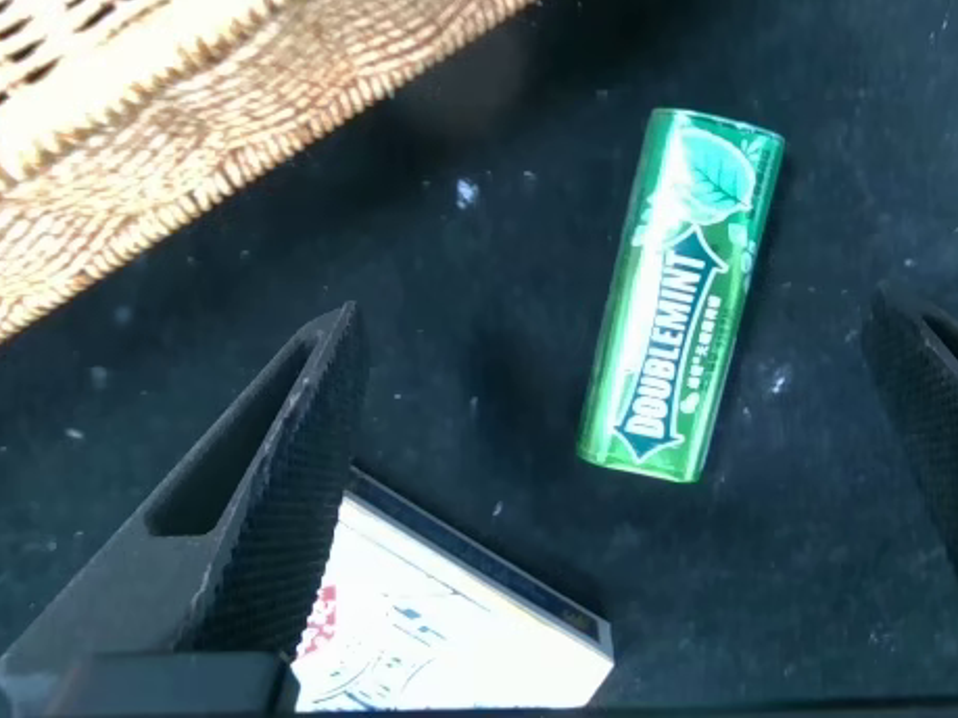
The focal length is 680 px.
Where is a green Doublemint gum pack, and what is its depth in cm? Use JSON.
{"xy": [683, 293], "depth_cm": 14.8}
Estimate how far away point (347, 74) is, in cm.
14.3
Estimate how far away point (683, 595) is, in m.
0.17
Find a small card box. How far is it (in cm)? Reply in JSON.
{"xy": [453, 618], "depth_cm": 15.8}
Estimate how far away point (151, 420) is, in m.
0.17
